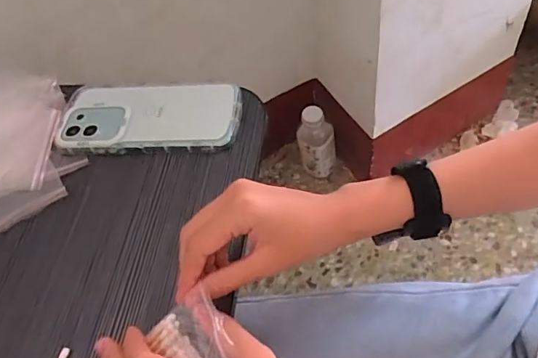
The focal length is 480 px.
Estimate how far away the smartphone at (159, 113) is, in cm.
45.6
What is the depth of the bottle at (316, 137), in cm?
92.2
